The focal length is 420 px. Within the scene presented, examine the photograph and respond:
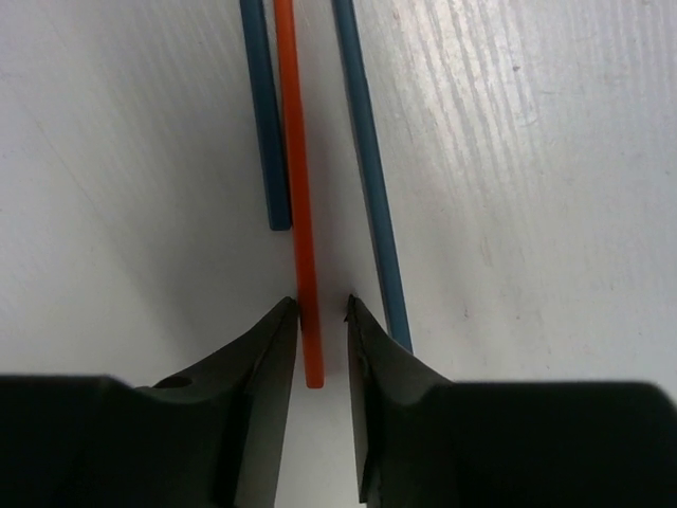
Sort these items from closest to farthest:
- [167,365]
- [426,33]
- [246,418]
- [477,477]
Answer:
[477,477]
[246,418]
[426,33]
[167,365]

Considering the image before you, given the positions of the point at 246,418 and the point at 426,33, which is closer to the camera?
the point at 246,418

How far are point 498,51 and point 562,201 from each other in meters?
0.05

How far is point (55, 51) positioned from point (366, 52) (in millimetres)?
87

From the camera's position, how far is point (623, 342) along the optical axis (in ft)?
0.50

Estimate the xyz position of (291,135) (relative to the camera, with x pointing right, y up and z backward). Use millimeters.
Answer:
(-14, 36, -120)

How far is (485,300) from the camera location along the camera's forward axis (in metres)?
0.15

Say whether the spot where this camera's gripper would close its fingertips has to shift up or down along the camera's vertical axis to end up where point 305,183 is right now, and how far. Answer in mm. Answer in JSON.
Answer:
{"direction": "up", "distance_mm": 40}

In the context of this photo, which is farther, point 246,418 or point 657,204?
point 657,204

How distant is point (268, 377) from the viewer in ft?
0.31

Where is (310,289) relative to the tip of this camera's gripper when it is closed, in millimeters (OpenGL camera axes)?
(-3, 7, 9)

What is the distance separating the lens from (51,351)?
6.30 inches

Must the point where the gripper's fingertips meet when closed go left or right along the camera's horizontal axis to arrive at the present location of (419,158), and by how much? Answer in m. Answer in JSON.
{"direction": "right", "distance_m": 0.031}

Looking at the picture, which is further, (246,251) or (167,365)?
(167,365)

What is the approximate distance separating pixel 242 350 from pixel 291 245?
2.05 inches

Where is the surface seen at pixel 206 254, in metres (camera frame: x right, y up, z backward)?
(-0.045, 0.002, -0.140)

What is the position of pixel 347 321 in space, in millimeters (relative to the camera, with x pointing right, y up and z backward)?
(3, -21, -145)

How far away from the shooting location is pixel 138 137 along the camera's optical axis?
4.89 inches

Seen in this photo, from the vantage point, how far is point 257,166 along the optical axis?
0.418 ft

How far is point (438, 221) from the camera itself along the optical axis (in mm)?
134

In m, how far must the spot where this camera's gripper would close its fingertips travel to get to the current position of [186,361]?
0.06

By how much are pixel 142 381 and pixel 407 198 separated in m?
0.13

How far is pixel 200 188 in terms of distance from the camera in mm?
131

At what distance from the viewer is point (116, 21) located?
0.11 metres

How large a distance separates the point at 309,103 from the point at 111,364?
4.96 inches

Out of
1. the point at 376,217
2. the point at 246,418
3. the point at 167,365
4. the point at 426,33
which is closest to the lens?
the point at 246,418

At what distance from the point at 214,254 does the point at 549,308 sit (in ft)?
0.39
